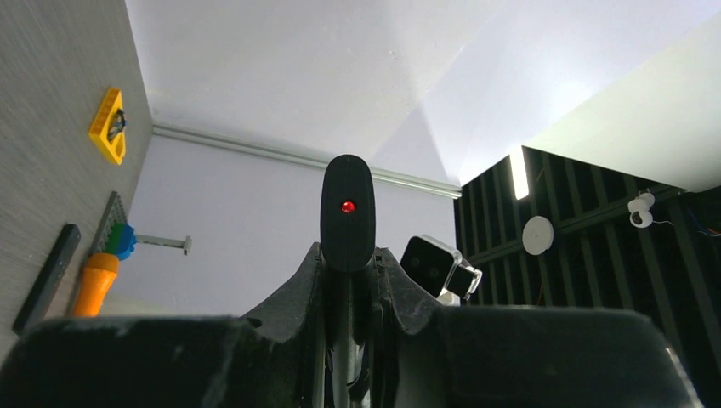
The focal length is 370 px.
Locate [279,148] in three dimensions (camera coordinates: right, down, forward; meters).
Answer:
(-0.230, -0.161, 1.043)

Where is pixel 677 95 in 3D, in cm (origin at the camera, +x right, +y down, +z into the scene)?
(77.4, -26.7, 88.7)

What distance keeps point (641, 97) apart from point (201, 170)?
3.698 ft

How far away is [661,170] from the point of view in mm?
1256

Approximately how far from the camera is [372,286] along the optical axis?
0.10m

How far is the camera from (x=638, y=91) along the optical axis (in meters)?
0.88

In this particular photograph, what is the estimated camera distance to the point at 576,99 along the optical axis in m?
0.83

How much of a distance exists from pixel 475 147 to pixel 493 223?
188.2 centimetres

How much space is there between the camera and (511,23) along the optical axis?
2.149 feet

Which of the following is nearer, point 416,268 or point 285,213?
point 416,268

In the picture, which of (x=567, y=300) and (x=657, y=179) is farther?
(x=567, y=300)

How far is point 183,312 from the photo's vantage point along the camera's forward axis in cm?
83.2

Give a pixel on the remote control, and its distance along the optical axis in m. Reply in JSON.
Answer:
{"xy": [346, 238], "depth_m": 0.098}

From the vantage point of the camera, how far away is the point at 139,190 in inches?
34.87

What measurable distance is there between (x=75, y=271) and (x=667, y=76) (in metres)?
1.25

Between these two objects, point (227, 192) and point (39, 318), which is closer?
point (39, 318)

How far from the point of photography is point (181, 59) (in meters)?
0.74

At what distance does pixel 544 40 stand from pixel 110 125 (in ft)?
2.52
